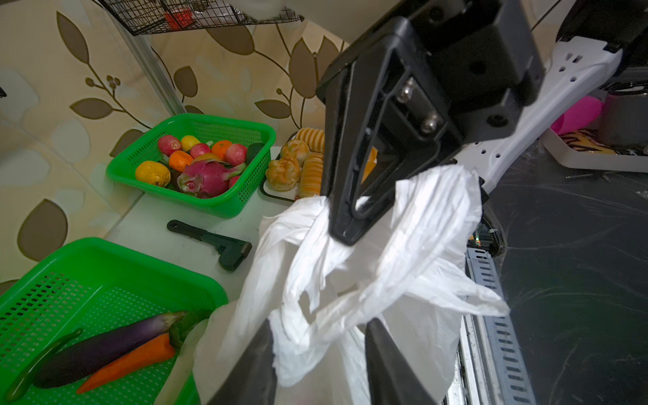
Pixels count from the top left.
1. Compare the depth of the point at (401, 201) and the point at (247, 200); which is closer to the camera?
the point at (401, 201)
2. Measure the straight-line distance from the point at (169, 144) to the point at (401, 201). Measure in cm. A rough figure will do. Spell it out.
seventy-one centimetres
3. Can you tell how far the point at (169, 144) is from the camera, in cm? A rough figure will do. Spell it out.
sixty-two centimetres
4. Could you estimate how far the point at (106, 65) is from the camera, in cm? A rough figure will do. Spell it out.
fifty-five centimetres
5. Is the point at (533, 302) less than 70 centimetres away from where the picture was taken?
yes
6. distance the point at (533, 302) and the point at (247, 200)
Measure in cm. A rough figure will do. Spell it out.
fifty-seven centimetres
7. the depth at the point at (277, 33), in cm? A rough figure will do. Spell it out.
fifty-four centimetres
